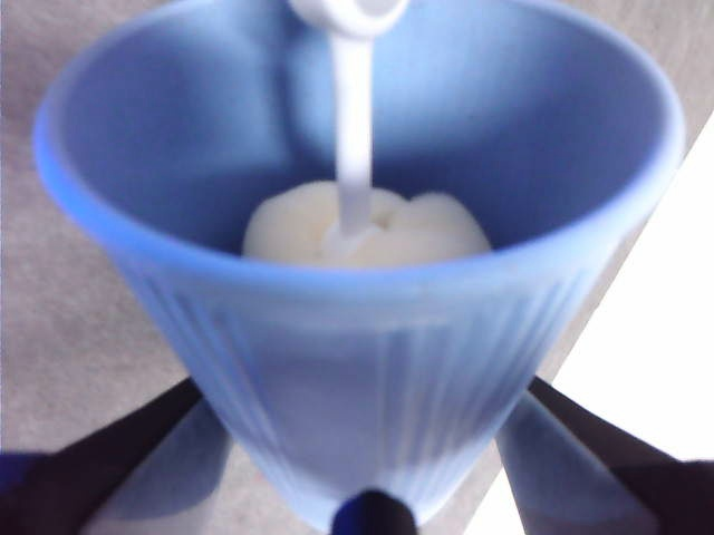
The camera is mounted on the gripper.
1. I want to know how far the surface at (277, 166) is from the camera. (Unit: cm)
11.1 cm.
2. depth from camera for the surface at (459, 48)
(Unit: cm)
9.4 cm.
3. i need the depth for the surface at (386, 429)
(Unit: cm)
7.0 cm.
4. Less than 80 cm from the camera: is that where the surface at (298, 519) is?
Yes.
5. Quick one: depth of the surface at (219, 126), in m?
0.096 m.
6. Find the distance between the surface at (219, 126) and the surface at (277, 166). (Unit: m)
0.017 m.
